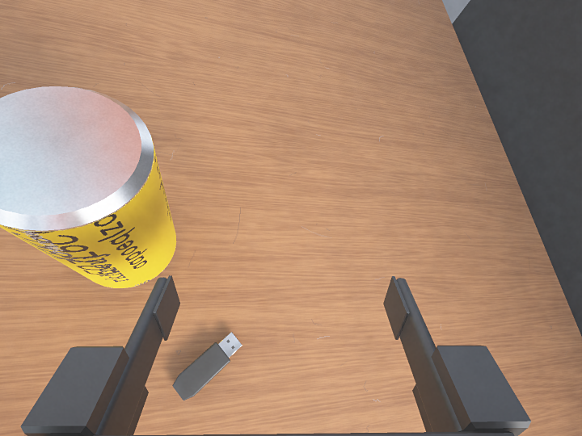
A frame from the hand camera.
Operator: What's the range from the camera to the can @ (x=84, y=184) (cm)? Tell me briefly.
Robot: Depth: 10.6 centimetres.
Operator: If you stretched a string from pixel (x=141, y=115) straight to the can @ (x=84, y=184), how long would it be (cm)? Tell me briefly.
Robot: Somewhere around 18.5 centimetres.
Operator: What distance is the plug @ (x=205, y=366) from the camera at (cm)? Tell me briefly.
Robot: 19.0 centimetres.
